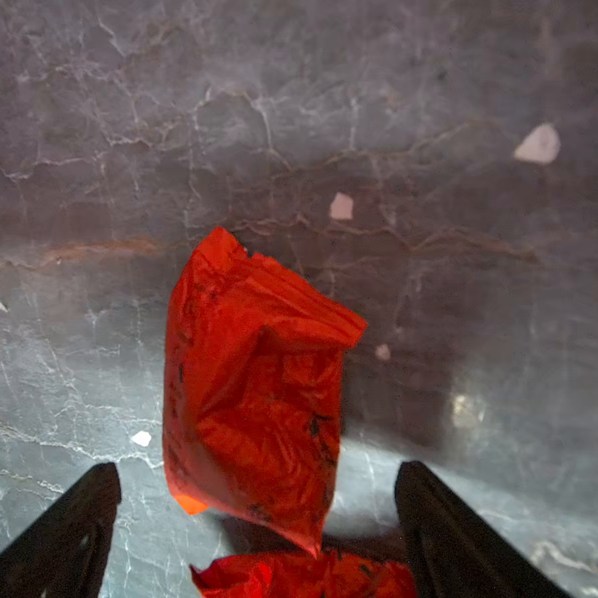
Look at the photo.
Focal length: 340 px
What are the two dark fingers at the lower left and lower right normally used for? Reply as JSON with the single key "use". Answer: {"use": "gripping and picking up objects"}
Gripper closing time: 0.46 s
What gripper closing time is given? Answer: 0.46 s
Not the length, the width: how wide is the red bag at pixel (251, 388)? Answer: Looks like 52 mm.
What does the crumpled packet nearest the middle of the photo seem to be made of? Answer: Thin plastic or foil film
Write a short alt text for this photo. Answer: Crumpled red packets near dark gripper fingers
What's the camera's distance to the red bag at pixel (251, 388)? Answer: Approximately 94 mm.
